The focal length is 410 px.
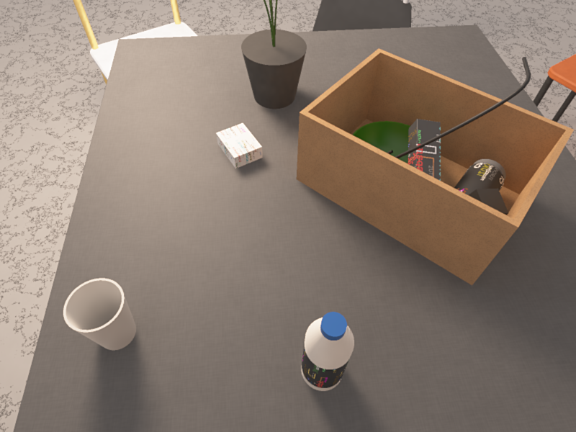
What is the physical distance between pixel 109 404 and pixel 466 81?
1047 millimetres

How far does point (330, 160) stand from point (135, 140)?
45.0 centimetres

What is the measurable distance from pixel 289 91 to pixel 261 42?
119mm

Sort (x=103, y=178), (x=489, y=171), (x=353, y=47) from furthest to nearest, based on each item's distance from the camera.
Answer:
1. (x=353, y=47)
2. (x=103, y=178)
3. (x=489, y=171)

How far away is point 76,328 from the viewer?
53.7 cm

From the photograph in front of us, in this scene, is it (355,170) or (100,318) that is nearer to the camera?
(100,318)

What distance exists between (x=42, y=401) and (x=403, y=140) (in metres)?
0.78

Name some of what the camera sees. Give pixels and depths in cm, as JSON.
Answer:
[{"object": "bottle", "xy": [327, 351], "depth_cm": 49.0}, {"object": "cup", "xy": [99, 311], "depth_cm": 62.1}, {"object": "box", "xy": [239, 145], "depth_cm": 85.0}]

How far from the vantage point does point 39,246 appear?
5.506 ft

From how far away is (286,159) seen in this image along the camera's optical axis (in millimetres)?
873

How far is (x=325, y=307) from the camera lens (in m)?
0.67

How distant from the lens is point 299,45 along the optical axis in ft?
2.97

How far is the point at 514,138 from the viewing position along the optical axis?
75.3 cm

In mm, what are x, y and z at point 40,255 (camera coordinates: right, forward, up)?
(-995, 1654, -158)

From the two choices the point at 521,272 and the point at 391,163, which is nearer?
the point at 391,163

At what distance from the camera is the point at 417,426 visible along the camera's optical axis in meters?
0.57

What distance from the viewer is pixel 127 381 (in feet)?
1.96

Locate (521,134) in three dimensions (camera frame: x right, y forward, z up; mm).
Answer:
(421, 740, 147)
